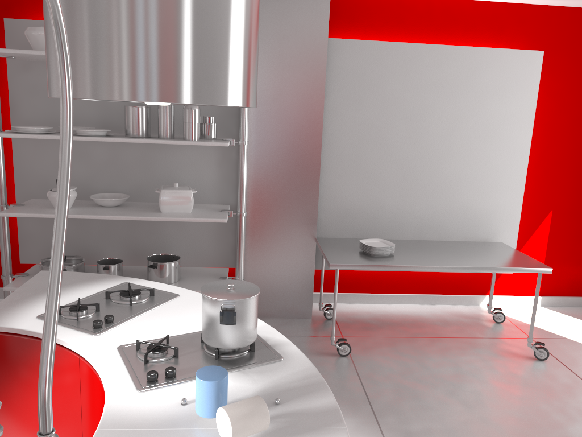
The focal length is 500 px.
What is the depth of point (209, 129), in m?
3.490
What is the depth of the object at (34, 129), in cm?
332.1
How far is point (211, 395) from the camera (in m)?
1.234
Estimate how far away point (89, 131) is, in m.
3.319
